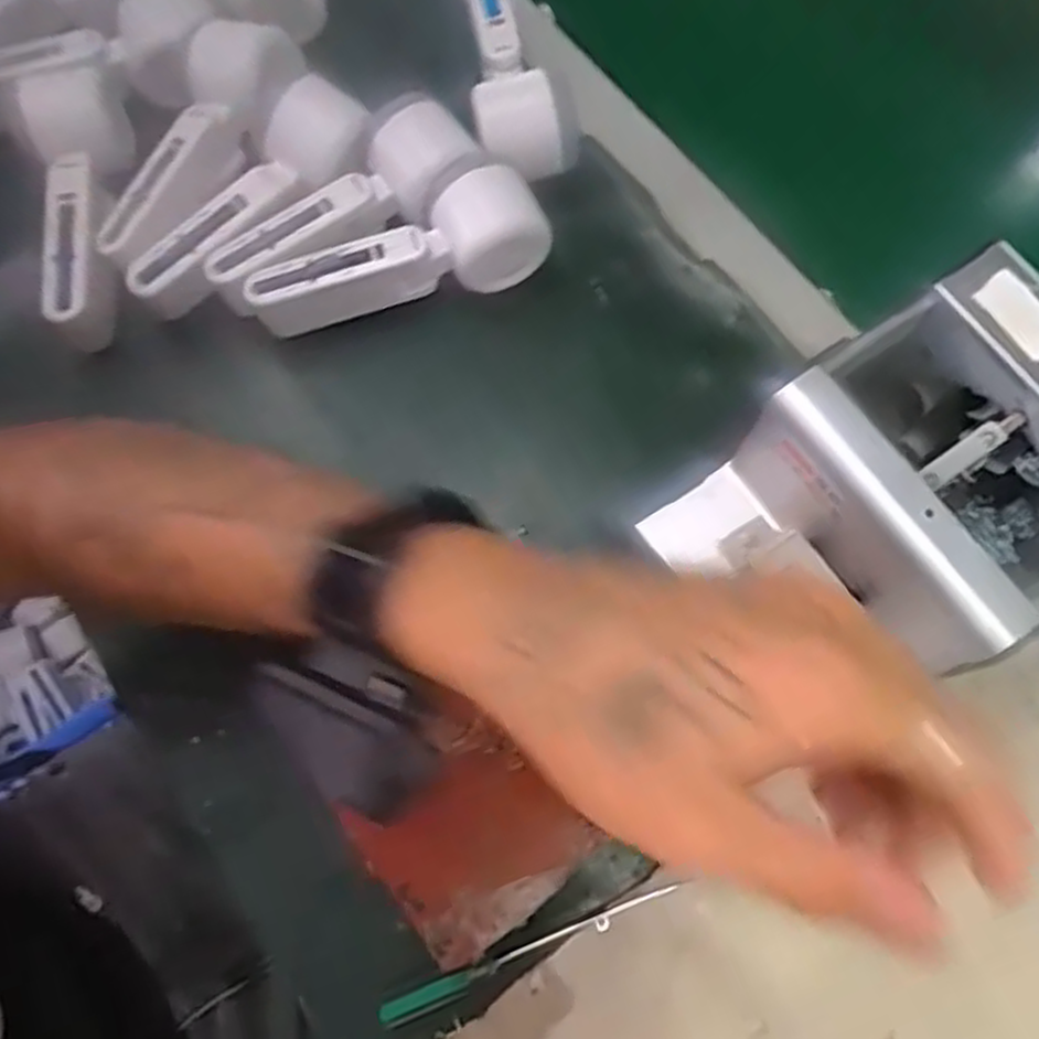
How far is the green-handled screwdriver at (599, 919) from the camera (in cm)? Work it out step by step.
Edge pixels: (379, 1021), (681, 883)
Physical size across the line of sight: about 15.0 cm
Apparent size = sqrt((681 - 379)^2 + (1021 - 883)^2) = 332 px
Focal length: about 850 px
Distance = focal length * physical size / apparent size = 850 * 15.0 / 332 = 38.4 cm
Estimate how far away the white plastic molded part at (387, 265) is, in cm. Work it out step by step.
Edge pixels: (269, 331), (537, 204)
Physical size across the line of sight: about 16.6 cm
Apparent size = sqrt((537 - 269)^2 + (331 - 204)^2) = 297 px
Distance = focal length * physical size / apparent size = 850 * 16.6 / 297 = 47.5 cm
